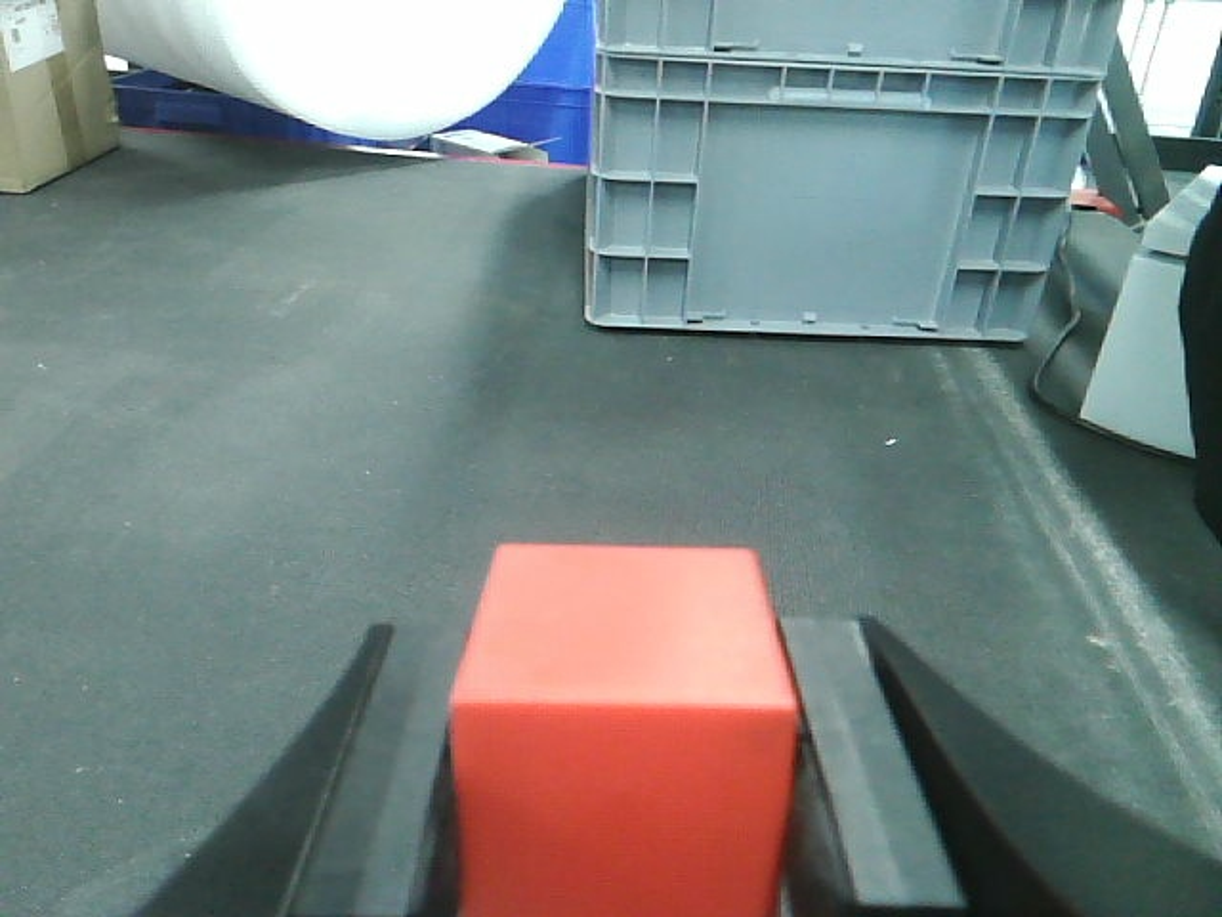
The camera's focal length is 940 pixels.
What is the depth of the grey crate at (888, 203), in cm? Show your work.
Real size ≈ 38.4 cm
Edges: (590, 188), (1065, 213)
Size in the image = √((1065 - 590)² + (213 - 188)²) = 476 px
Depth = focal length × real size / size in the image = 940 × 38.4 / 476 = 75.8 cm
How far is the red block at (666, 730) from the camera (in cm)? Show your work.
Real size ≈ 3.3 cm
Edges: (453, 730), (795, 730)
Size in the image = 795 - 453 = 342 px
Depth = focal length × real size / size in the image = 940 × 3.3 / 342 = 9.1 cm
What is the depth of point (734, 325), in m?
0.824
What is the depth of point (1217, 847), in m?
0.382
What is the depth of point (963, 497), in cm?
61.5
